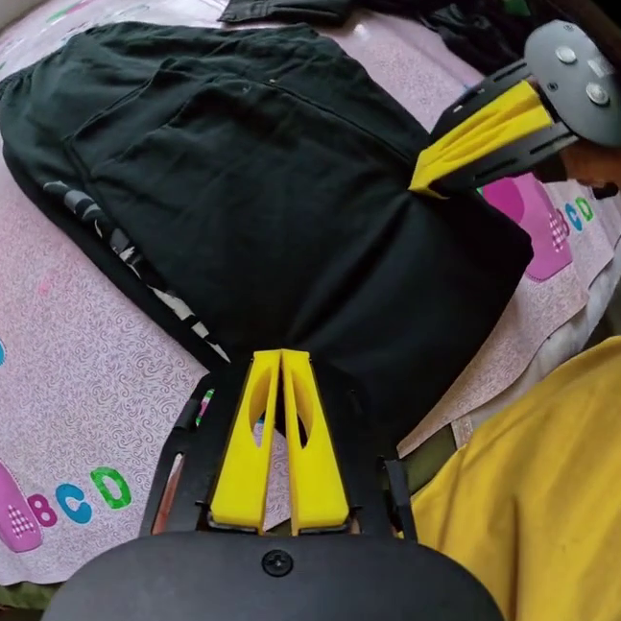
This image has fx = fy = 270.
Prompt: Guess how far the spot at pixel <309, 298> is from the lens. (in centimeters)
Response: 16.5 centimeters

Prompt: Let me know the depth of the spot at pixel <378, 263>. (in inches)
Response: 6.8 inches

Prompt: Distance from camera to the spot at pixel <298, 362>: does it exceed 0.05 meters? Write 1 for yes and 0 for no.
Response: 1

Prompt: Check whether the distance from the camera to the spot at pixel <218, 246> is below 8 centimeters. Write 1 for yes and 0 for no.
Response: 0

